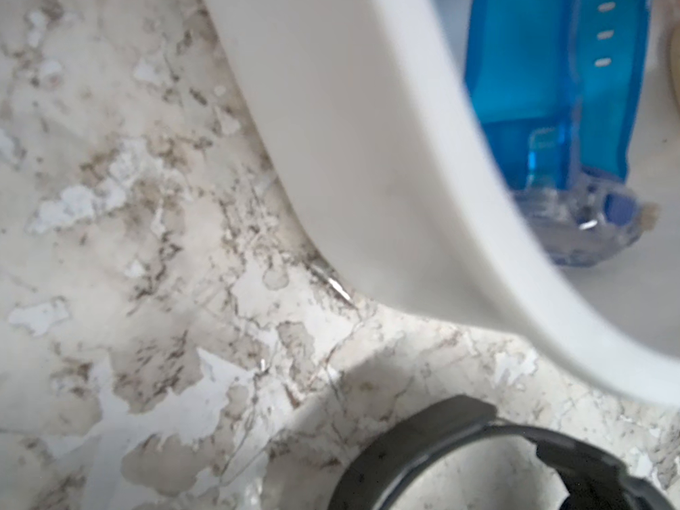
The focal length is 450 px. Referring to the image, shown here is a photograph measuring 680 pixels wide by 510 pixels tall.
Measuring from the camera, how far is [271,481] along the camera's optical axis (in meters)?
0.098

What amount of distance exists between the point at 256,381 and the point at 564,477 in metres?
0.083

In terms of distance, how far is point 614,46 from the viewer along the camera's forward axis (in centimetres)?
12.8

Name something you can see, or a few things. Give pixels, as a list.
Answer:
- white storage box (342, 103)

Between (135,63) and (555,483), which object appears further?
(555,483)

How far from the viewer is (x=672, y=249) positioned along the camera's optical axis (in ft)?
0.345

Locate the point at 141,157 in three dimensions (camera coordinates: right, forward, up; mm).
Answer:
(-41, 91, 18)

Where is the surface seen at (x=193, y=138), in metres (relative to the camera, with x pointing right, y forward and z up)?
(-0.031, 0.096, 0.023)

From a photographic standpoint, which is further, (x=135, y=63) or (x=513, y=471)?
(x=513, y=471)

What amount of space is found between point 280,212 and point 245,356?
3.1 cm

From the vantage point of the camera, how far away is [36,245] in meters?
0.081

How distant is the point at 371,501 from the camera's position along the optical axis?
0.088 metres

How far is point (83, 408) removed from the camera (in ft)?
0.269

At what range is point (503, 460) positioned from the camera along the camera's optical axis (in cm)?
12.9

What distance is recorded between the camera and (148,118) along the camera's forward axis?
93 millimetres

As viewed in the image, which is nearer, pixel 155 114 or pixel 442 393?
pixel 155 114

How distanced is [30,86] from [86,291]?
1.46 inches
